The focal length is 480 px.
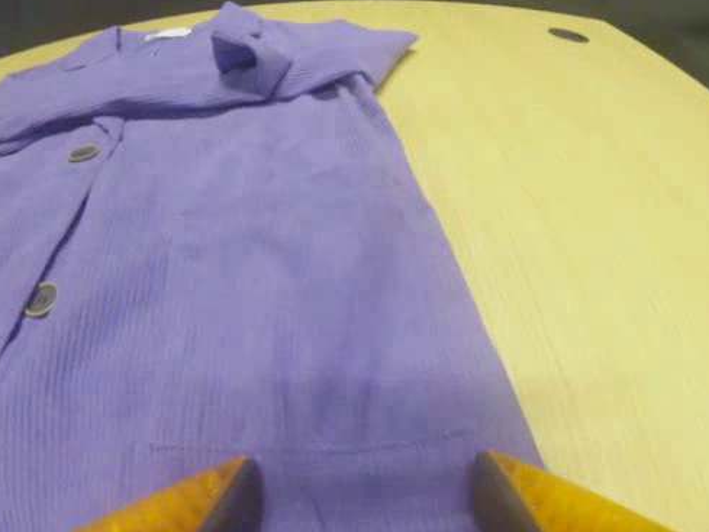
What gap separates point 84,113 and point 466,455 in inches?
13.82

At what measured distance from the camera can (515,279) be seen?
207 mm

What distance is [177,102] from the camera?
0.979 ft

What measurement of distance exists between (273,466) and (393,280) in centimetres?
9.9

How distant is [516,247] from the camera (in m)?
0.222

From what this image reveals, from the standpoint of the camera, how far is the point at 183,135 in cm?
28.5

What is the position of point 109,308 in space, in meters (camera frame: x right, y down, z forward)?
(-0.108, 0.020, 0.185)

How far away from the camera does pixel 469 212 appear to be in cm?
23.9

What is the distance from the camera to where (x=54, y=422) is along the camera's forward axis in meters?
0.143

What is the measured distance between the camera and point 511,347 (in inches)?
7.14

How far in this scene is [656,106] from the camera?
1.162ft

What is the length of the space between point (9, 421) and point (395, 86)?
356 mm

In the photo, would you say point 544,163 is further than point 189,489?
Yes

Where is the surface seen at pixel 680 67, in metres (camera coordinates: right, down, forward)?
(0.528, -0.374, 0.555)

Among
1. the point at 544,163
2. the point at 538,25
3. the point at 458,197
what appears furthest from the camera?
the point at 538,25

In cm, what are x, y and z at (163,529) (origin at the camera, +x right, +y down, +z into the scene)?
(-4.8, 7.4, 9.2)

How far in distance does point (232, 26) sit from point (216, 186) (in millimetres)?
321

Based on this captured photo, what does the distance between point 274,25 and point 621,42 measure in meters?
0.460

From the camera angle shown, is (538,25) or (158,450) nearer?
(158,450)

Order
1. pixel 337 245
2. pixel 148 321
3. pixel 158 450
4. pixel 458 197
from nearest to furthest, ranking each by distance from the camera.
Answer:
1. pixel 158 450
2. pixel 148 321
3. pixel 337 245
4. pixel 458 197

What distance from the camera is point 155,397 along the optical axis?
15.7cm

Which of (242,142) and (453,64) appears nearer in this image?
(242,142)

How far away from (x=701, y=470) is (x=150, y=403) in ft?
0.732
